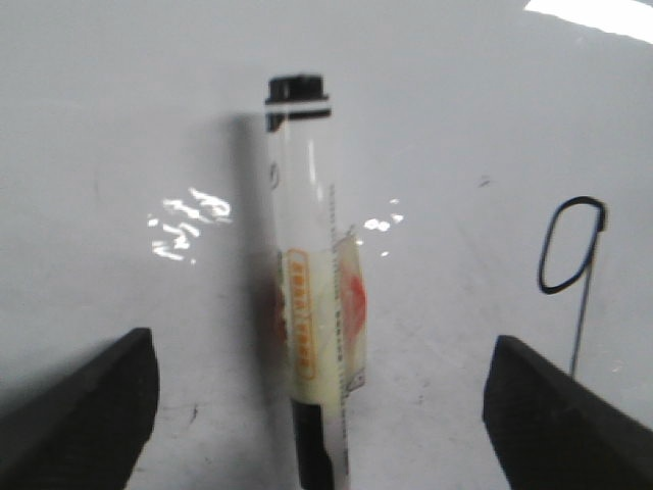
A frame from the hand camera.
To center the pen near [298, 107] on the tool axis, the gripper moves 6 millimeters to the left and 57 millimeters up.
The forward offset of the pen from the gripper's fingertips along the gripper's pointing direction is 17 millimeters.
